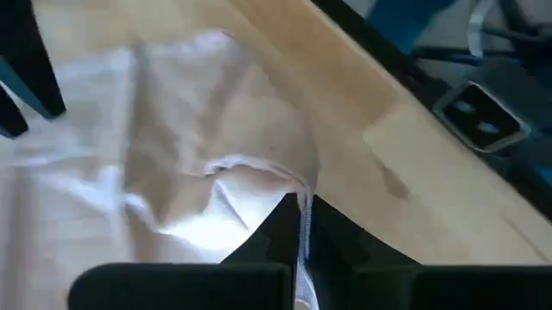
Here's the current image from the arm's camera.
Input: Estimate depth: the napkin seen at (198, 172). (Unit: cm) Number only.
Output: 21.1
Input: How far off is point (481, 139) from whoever took this picture? (Unit: cm) Number only.
Output: 17.4
Input: With point (23, 89) as zero, what's the depth of point (203, 182)? (Unit: cm) Number only.
Output: 7.4
Input: Out of point (357, 240) and point (428, 34), which is closer in?
Output: point (357, 240)
